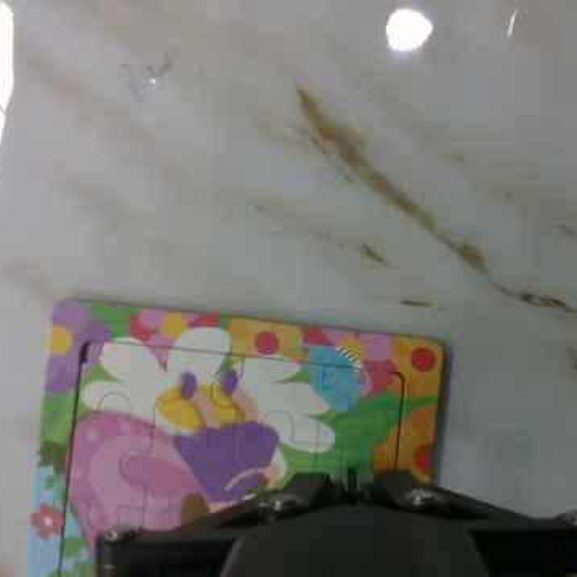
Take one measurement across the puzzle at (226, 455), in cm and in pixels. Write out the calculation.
Actual size ≈ 14.7 cm
Opposite edges: (40, 437), (428, 476)
Size in the image = √((428 - 40)² + (476 - 437)²) = 390 px
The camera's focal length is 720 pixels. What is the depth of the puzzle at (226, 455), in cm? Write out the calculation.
Distance from the camera = focal length · actual size / size in the image = 720 · 14.7 / 390 = 27.1 cm
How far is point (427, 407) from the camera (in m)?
0.265
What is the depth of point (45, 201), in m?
0.279
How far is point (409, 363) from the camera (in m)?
0.265
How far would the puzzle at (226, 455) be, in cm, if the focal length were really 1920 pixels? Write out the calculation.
Distance from the camera = focal length · actual size / size in the image = 1920 · 14.7 / 390 = 72.4 cm
